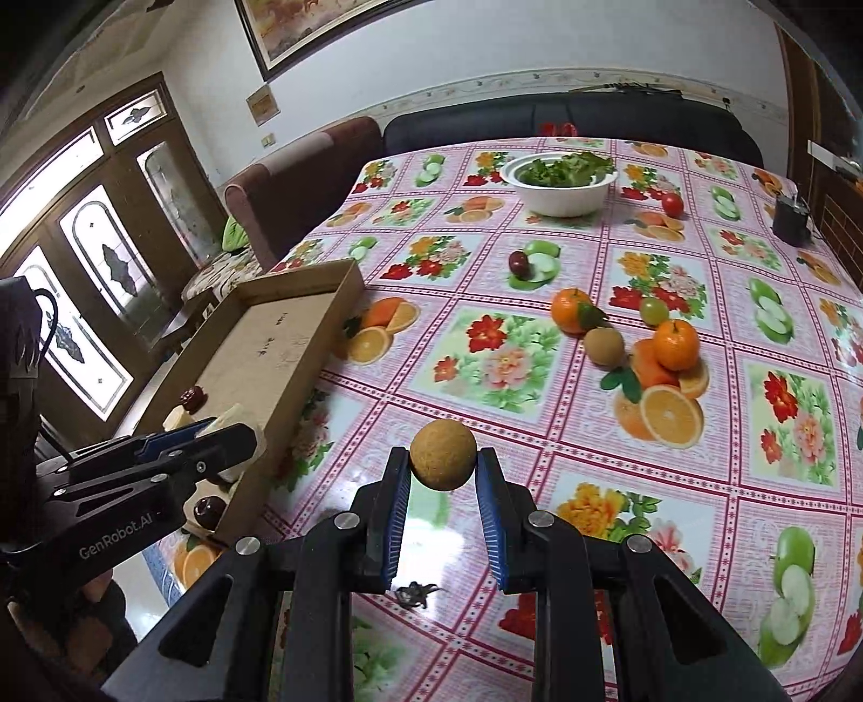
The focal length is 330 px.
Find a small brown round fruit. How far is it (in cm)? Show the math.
Pixel: (444, 455)
Edges: (434, 490), (451, 419)
Size in pixels = √((451 − 434)² + (490 − 419)²) = 73 px
Actual size ≈ 2.6 cm
Distance = focal length × actual size / size in pixels = 330 × 2.6 / 73 = 11.8 cm
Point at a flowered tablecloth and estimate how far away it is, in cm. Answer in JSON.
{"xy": [502, 367], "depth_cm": 23.6}
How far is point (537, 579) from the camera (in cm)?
6.2
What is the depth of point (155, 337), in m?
2.219
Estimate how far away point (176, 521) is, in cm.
8.0
